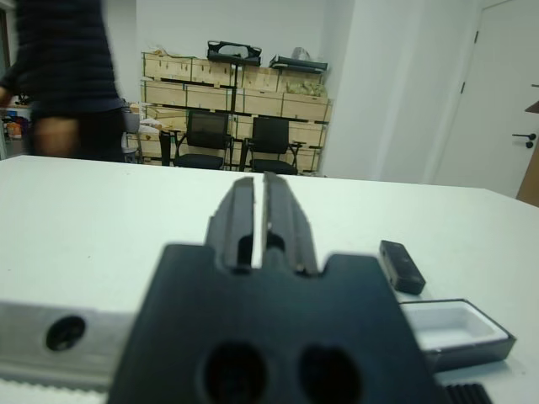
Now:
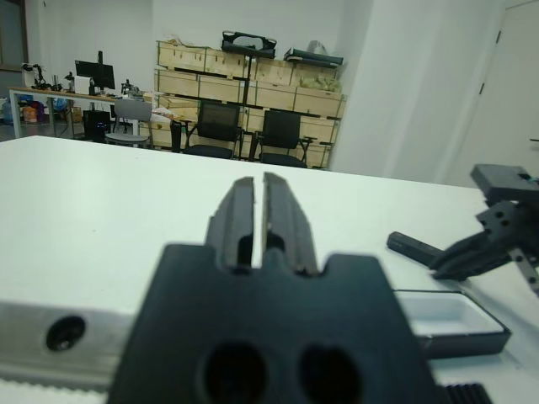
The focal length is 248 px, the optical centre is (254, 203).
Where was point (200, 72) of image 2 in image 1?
[186, 82]
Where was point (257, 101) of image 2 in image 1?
[245, 108]
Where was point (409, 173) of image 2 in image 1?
[398, 173]
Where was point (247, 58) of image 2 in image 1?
[233, 66]
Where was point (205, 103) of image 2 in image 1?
[193, 112]
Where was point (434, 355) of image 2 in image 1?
[442, 367]
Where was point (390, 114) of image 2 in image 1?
[376, 116]
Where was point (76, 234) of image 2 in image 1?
[70, 261]
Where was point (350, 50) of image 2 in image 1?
[334, 55]
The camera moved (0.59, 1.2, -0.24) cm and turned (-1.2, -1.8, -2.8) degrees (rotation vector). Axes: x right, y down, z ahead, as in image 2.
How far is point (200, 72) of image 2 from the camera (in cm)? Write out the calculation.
In image 1: (186, 82)
Lens distortion: small
Without the rotation = (186, 82) rotated by (1.2, 1.8, 2.8) degrees = (200, 73)
Shift in y = 73 - 72 = 1 px, too small to triangulate
Depth ~ 296.4 cm
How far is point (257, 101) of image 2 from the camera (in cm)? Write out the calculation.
In image 1: (245, 108)
Lens distortion: small
Without the rotation = (245, 108) rotated by (1.2, 1.8, 2.8) degrees = (258, 102)
Shift in x = 258 - 257 = 1 px, too small to triangulate
Depth ~ 296.6 cm
